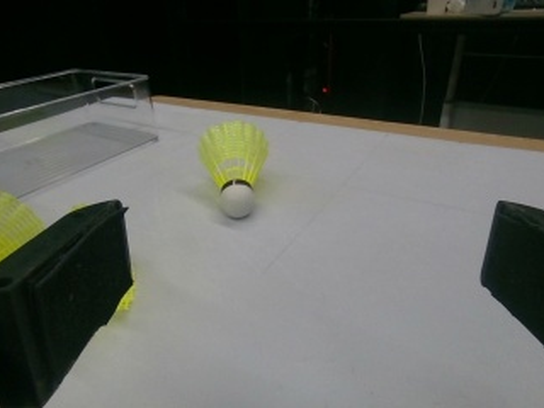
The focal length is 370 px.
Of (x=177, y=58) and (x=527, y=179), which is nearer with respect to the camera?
(x=527, y=179)

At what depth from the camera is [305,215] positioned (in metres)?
0.295

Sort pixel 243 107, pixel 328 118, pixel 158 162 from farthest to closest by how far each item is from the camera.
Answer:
pixel 243 107 > pixel 328 118 > pixel 158 162

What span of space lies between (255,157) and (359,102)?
4.939 ft

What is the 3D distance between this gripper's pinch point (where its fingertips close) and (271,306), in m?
0.114

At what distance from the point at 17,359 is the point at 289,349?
0.147 meters

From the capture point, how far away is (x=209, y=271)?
0.790 feet

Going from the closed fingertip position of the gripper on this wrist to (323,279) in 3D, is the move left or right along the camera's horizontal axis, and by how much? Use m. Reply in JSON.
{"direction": "right", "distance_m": 0.023}

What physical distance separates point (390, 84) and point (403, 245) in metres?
1.495

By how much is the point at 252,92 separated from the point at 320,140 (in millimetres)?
1204

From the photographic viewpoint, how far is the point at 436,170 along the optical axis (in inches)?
13.80

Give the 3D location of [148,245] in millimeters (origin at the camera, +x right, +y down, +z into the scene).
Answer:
(-89, 30, 269)

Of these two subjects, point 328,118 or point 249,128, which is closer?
point 249,128

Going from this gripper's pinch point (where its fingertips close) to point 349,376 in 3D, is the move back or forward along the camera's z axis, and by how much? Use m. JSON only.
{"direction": "forward", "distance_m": 0.060}

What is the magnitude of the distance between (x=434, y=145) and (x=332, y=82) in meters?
1.419

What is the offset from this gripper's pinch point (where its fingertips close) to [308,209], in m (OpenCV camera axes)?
(0.020, -0.002, 0.189)

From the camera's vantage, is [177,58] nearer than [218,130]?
No

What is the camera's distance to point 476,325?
0.195m

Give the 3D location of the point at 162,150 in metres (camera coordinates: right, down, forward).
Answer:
(-0.127, -0.062, 0.430)

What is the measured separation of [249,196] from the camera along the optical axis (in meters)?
0.283

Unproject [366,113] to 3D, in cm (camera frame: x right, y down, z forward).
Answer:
(43.5, -41.9, 169.7)

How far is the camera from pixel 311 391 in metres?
0.167

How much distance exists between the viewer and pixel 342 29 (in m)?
1.048

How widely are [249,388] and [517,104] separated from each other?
162.3cm

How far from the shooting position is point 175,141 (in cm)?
45.0

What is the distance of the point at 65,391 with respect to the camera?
172 mm

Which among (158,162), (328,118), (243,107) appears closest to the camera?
(158,162)
